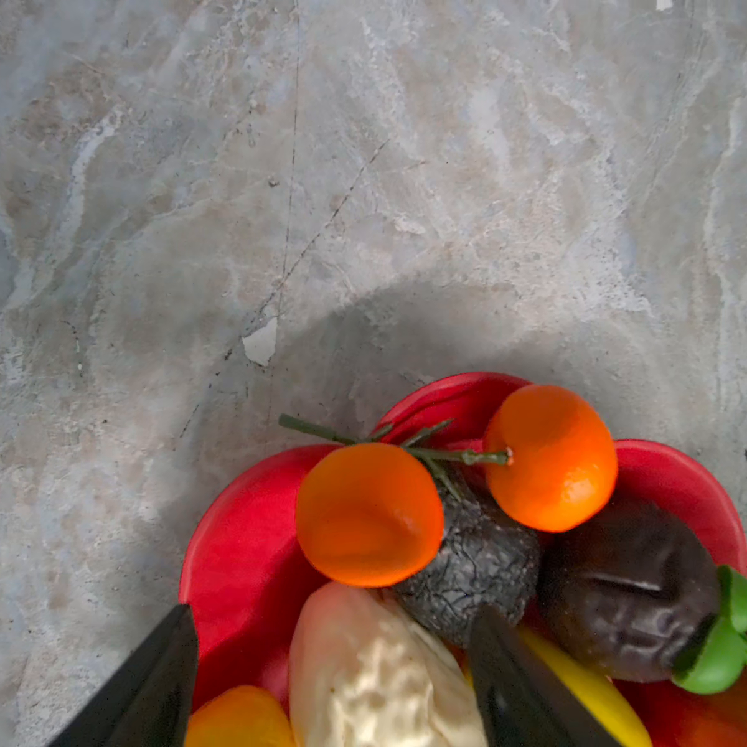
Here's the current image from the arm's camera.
Taking x as the pixel column, increasing rightward, which object would argmax over x return: the yellow lemon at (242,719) or the orange at (553,486)? -> The orange
Would sliding the yellow lemon a little leftward in the image bring it nearer to the orange at (553,486)? -> No
To push the red fruit bowl at (250,579) off the nearer of the photo's left and right edges, which side of it do I poke, left or right? -> Right
